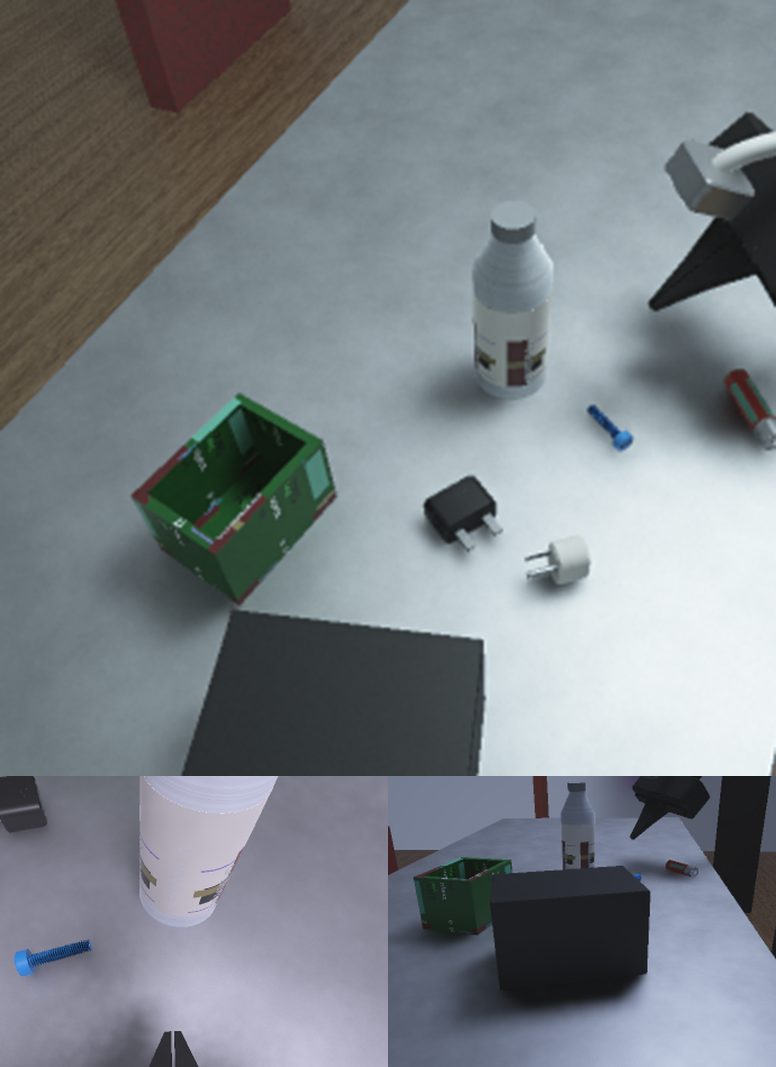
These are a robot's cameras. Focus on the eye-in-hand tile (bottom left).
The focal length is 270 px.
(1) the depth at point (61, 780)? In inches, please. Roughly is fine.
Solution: 9 in.
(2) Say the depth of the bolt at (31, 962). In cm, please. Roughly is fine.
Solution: 15 cm.
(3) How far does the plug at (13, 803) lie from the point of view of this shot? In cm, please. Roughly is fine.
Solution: 19 cm.
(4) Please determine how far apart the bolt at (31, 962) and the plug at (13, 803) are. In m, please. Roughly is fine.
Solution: 0.12 m.
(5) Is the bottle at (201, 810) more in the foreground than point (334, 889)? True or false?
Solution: True.
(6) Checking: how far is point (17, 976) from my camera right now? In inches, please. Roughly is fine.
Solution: 6 in.
